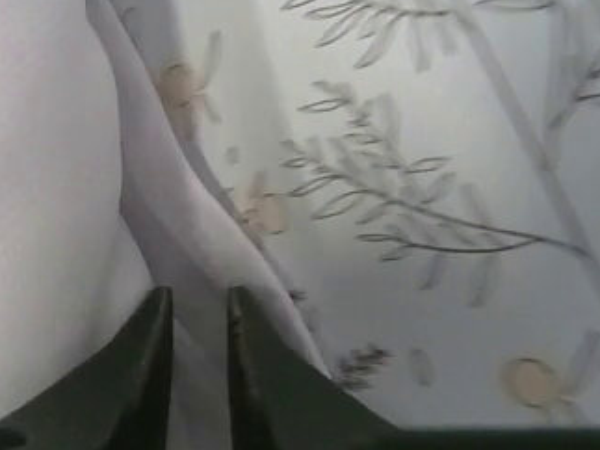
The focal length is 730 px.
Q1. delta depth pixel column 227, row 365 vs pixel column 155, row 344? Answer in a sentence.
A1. Measured from the camera, pixel column 227, row 365 sits behind pixel column 155, row 344 by 0.029 metres.

